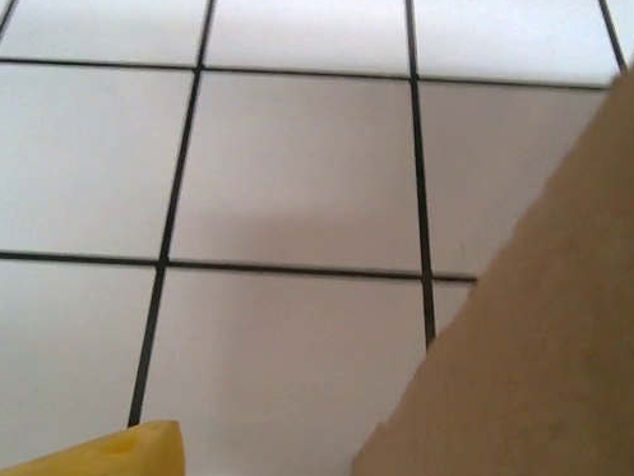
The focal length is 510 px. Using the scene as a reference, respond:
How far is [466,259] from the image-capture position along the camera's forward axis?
7.66 inches

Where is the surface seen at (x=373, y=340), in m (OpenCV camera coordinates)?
(0.020, 0.036, 0.178)

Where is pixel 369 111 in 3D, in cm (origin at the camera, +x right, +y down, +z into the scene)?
(2.3, -5.6, 22.7)

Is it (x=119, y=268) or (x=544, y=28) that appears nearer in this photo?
(x=119, y=268)

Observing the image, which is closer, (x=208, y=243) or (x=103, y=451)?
(x=103, y=451)

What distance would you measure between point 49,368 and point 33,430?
0.021 m

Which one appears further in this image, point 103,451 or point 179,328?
point 179,328

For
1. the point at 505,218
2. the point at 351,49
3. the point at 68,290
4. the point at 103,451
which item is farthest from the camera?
the point at 351,49

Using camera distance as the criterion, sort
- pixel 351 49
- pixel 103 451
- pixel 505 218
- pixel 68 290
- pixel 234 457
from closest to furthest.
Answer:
1. pixel 103 451
2. pixel 234 457
3. pixel 68 290
4. pixel 505 218
5. pixel 351 49

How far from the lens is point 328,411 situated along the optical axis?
166 mm

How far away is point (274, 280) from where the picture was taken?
0.614 feet

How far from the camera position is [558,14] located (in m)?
0.262

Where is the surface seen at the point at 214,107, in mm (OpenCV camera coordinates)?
(-45, -58, 225)

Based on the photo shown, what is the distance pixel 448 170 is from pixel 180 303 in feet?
0.397

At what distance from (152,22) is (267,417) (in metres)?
0.197

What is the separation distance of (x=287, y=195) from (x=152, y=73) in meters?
0.092

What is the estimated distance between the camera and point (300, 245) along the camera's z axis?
0.638ft

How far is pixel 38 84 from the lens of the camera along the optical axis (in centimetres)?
22.8

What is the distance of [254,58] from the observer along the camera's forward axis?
0.240 meters

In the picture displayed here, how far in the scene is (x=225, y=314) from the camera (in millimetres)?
180

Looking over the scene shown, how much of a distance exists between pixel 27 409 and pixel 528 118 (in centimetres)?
23.0

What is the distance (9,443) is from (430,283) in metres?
0.154

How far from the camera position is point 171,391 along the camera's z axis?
0.167 m
